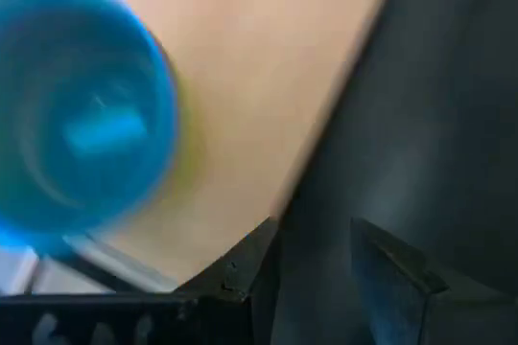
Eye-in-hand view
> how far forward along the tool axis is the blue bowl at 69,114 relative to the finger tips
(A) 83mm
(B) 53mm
(A) 83mm
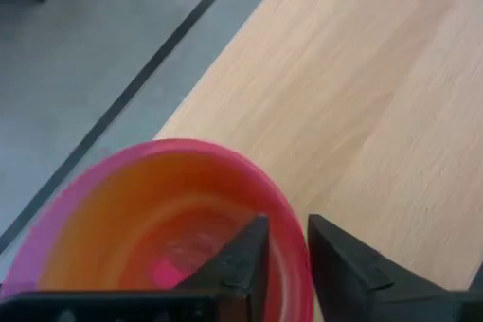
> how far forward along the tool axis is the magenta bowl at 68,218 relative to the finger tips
9mm
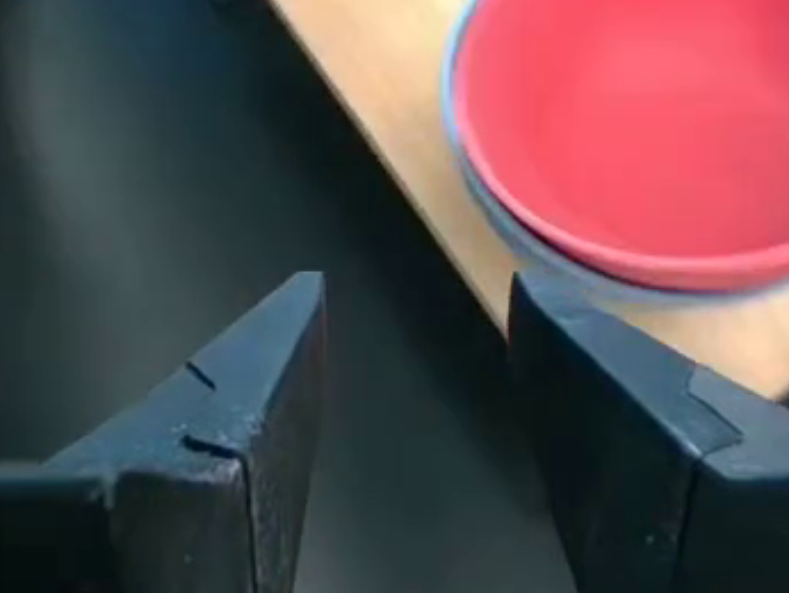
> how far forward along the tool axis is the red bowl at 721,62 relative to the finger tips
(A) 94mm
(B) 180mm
(B) 180mm
